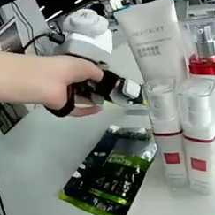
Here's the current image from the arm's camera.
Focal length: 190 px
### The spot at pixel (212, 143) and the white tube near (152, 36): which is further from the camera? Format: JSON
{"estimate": "white tube near (152, 36)"}

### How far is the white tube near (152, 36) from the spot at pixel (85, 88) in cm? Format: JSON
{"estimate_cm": 16}

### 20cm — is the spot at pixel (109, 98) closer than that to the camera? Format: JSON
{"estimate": false}

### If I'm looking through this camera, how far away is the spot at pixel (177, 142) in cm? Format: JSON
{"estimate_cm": 15}

